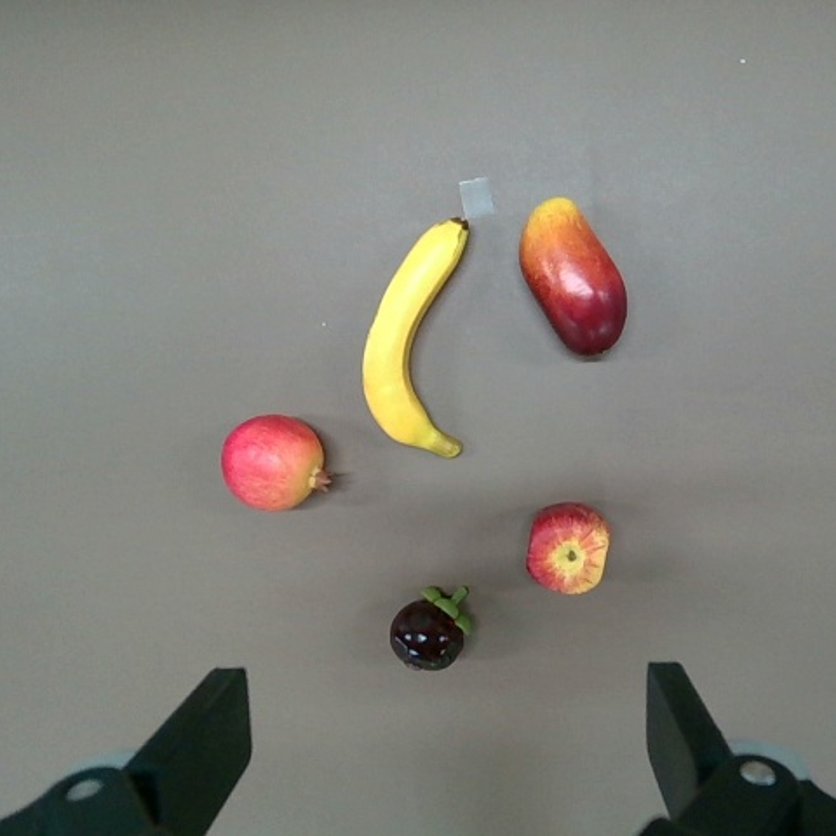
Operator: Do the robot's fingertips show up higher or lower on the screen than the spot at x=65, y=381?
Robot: In the picture, the robot's fingertips appear lower than the spot at x=65, y=381.
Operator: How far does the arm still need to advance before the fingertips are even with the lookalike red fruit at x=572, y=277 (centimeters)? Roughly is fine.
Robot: About 34 cm along the axis.
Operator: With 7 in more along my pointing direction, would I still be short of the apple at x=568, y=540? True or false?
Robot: True.
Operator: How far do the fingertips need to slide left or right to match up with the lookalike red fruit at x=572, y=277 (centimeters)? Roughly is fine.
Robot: 7 cm to the right, roughly.
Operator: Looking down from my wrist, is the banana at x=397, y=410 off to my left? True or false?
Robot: True.
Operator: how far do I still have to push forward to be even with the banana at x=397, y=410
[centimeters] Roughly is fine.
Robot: 38 cm in the pointing direction.
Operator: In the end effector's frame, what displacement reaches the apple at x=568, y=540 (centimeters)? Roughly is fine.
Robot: Go 7 cm to the right, 6 cm down and 35 cm forward.
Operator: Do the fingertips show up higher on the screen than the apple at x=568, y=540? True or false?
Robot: False.
